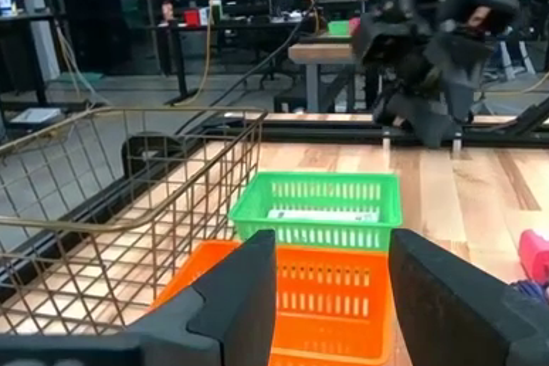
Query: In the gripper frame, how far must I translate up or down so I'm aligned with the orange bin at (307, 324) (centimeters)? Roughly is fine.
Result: Down: 18 centimeters
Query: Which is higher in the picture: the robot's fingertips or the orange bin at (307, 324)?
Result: The robot's fingertips
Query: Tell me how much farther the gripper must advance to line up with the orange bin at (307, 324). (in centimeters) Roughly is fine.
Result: 20 centimeters
